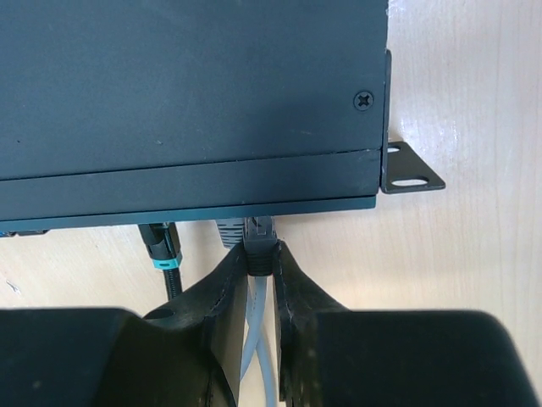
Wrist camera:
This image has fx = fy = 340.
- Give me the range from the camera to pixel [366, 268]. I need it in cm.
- ~18.0 cm.
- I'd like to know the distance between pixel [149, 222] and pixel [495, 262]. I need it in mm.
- ~172 mm.
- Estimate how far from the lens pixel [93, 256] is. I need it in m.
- ~0.184 m.
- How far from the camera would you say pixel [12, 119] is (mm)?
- ~105 mm.
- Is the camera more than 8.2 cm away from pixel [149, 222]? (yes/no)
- Yes.
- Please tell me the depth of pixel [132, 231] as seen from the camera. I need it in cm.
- ~17.6 cm.
